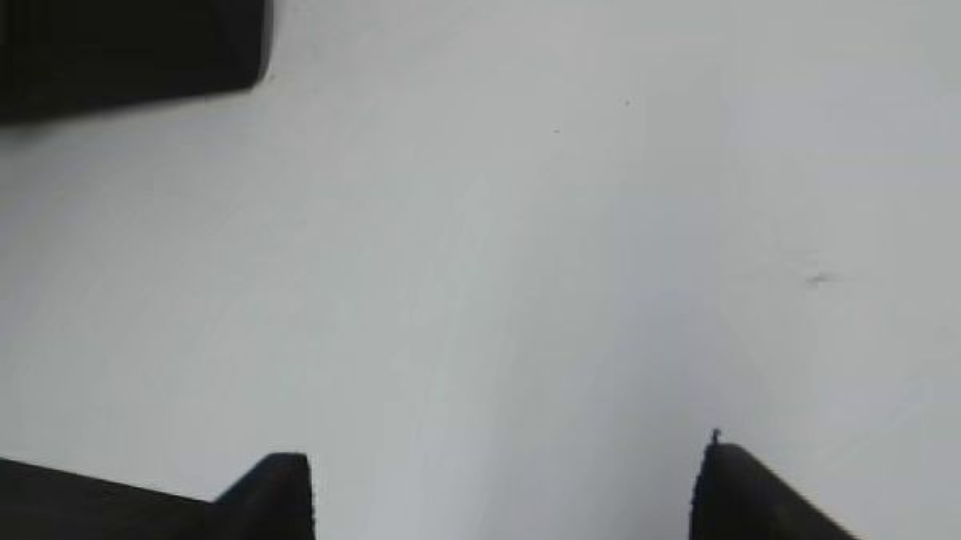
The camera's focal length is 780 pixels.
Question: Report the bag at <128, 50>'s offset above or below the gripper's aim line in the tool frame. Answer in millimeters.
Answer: 47 up

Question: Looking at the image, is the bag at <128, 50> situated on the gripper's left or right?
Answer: left

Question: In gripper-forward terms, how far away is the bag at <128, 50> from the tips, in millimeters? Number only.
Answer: 304

